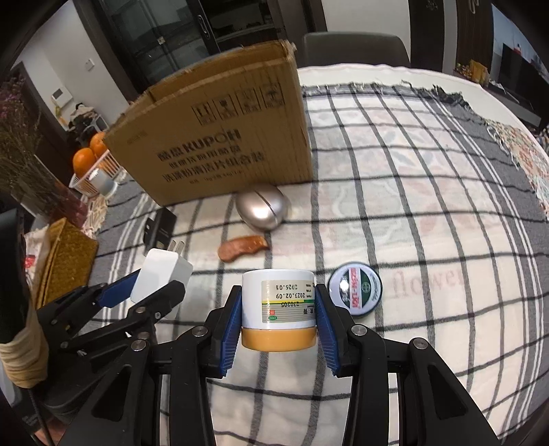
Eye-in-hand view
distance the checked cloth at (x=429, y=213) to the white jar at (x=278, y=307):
21 centimeters
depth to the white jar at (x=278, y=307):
9 centimeters
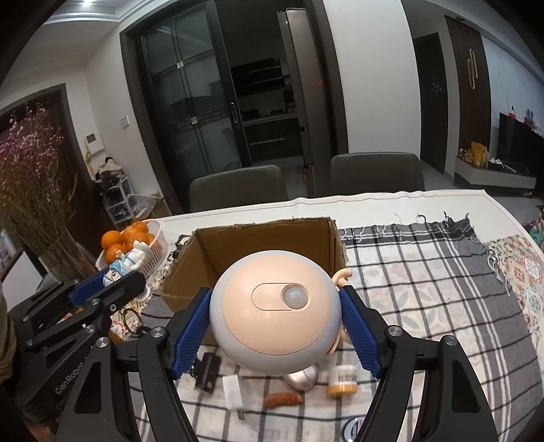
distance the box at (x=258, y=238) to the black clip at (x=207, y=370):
23 centimeters
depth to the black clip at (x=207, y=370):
26 centimeters
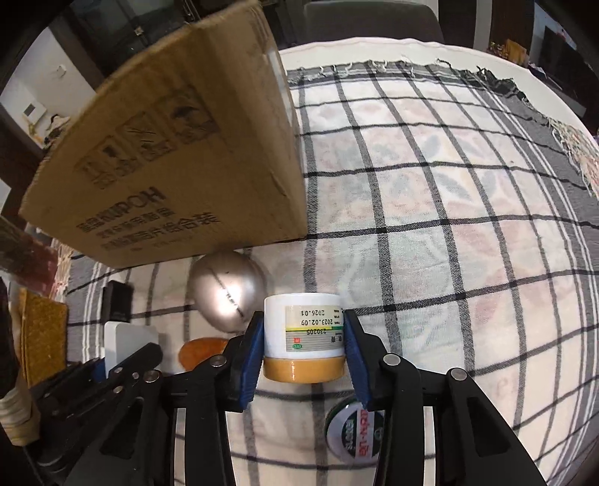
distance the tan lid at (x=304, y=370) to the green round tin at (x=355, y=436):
7 centimeters
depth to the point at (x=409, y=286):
14 centimeters
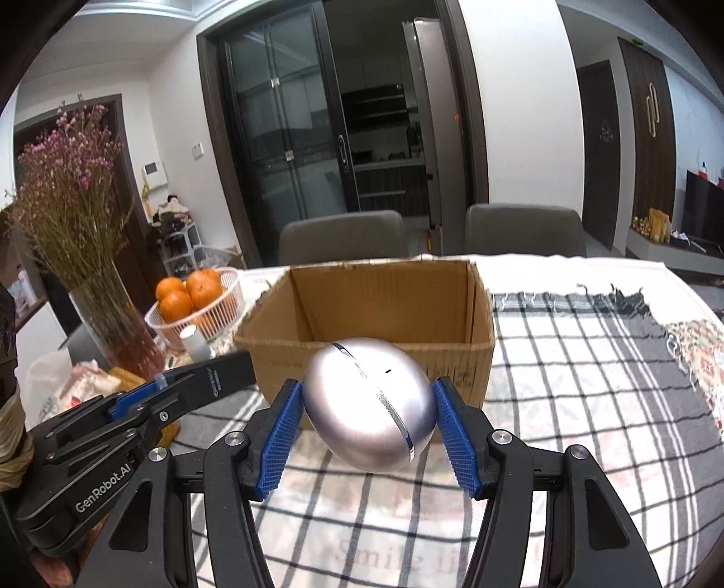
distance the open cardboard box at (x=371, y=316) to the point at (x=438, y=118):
147 centimeters
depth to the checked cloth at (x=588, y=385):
28 centimeters
